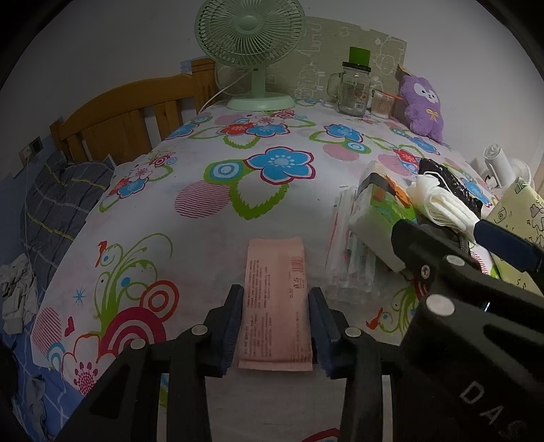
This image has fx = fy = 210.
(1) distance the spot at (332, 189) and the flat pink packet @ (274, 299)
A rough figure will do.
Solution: approximately 14 centimetres
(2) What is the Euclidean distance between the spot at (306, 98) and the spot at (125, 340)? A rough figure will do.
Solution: approximately 68 centimetres
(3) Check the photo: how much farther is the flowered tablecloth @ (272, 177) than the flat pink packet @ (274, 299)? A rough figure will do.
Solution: approximately 10 centimetres
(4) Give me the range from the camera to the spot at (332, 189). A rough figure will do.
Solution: approximately 21 centimetres
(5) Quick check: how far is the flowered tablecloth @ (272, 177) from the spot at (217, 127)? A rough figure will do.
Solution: approximately 21 centimetres
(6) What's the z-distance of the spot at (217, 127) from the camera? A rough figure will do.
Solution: approximately 33 centimetres
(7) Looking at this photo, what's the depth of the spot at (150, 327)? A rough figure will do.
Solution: approximately 11 centimetres
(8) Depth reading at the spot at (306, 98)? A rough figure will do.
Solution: approximately 53 centimetres
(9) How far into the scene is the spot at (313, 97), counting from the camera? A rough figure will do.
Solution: approximately 52 centimetres
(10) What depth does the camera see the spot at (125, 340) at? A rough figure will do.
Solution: approximately 10 centimetres
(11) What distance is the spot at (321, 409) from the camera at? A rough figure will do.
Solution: approximately 8 centimetres
